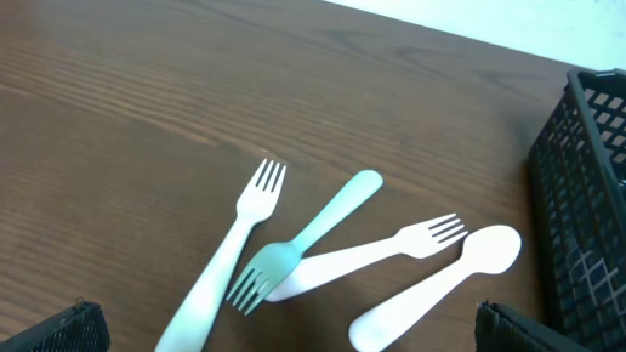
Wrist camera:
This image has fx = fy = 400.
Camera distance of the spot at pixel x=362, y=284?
0.258 m
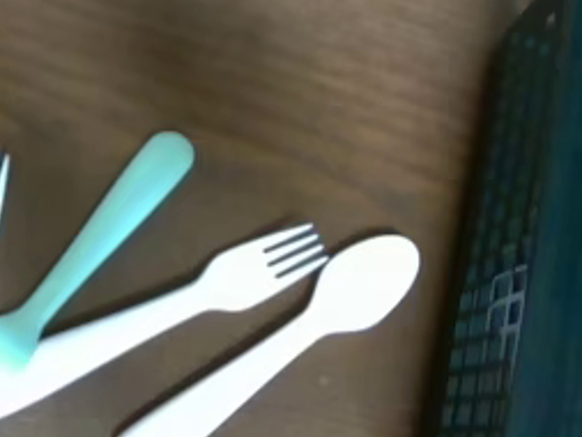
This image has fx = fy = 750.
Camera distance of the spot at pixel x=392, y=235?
0.356 m
